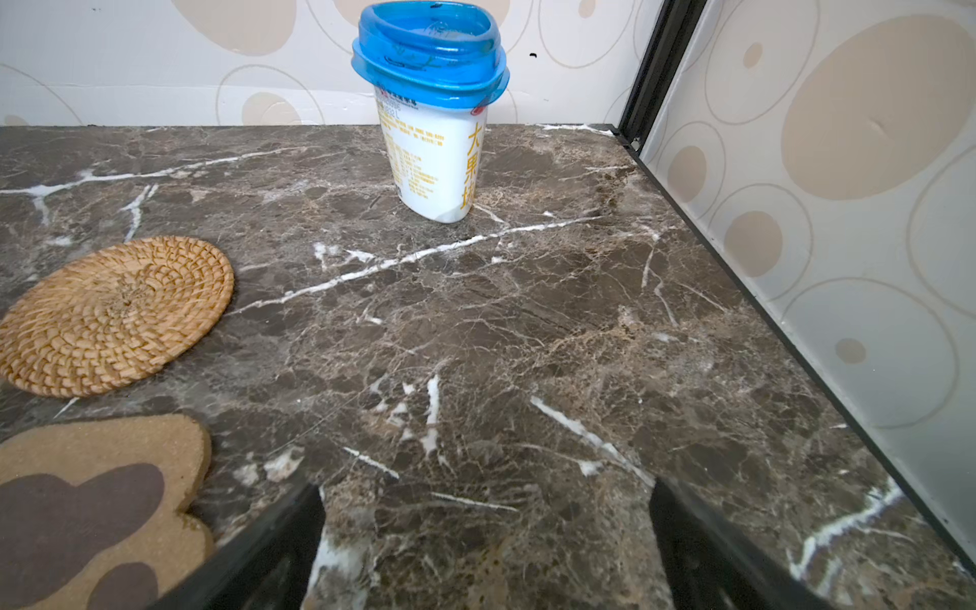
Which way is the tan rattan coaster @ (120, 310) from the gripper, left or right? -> left
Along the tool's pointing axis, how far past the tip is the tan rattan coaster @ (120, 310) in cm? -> 10.7
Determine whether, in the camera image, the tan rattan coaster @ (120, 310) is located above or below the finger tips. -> above
